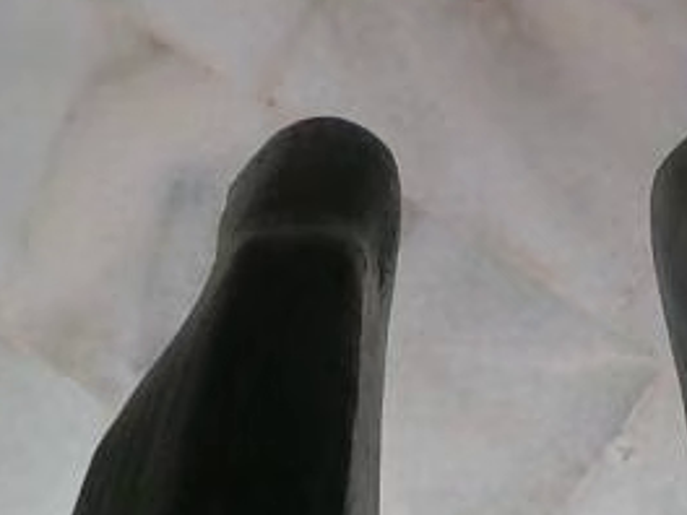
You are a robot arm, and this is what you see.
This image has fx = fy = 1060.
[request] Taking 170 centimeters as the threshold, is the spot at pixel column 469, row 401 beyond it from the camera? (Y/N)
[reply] N
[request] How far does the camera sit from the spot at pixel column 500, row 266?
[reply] Maybe 68.0 centimeters.
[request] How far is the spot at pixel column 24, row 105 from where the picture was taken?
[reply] It's about 77.7 centimeters away.
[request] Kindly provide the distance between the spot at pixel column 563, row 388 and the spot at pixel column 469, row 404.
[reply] Around 6.2 centimeters.
